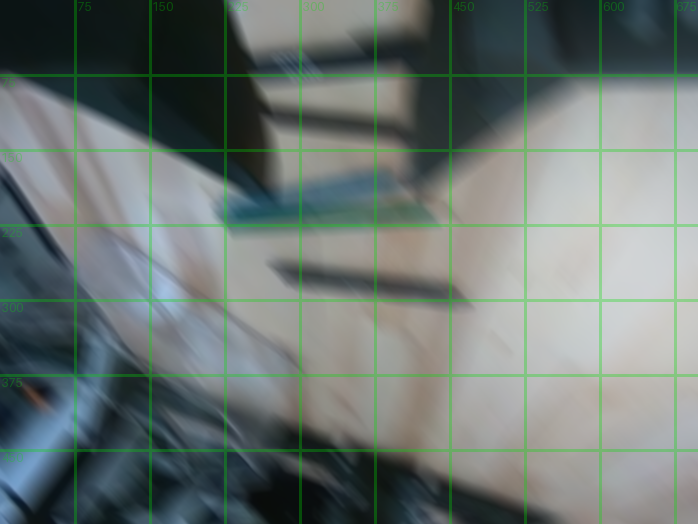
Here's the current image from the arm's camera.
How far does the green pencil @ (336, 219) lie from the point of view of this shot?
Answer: I'd say 30.3cm.
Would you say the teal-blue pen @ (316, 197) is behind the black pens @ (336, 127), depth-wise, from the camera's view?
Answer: Yes
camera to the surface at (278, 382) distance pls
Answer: About 47.5cm from the camera.
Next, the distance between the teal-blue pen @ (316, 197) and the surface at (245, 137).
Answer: Around 20.5cm, point to point.
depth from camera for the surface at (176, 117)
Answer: Depth: 6.8cm.
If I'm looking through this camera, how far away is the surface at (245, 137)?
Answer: About 8.9cm.
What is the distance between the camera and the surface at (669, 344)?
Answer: About 28.0cm.
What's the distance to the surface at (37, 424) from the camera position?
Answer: 383.4cm, roughly.
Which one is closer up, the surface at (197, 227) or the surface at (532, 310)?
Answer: The surface at (532, 310) is nearer the lens.
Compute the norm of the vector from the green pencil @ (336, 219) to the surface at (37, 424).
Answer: Close to 446.1cm.
